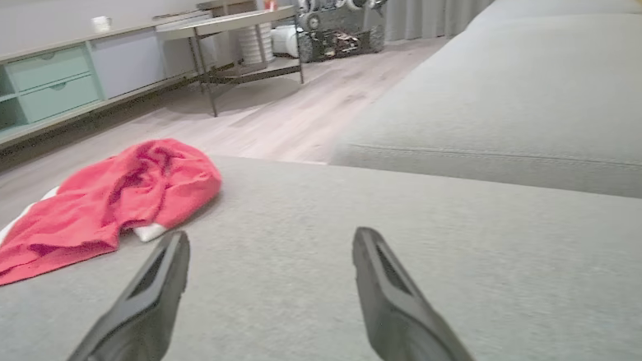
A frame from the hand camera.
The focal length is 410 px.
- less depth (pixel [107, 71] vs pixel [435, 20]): pixel [107, 71]
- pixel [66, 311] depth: 0.27 m
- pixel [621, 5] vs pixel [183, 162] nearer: pixel [183, 162]
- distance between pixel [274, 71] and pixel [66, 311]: 2.46 m
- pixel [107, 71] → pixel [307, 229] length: 2.29 m
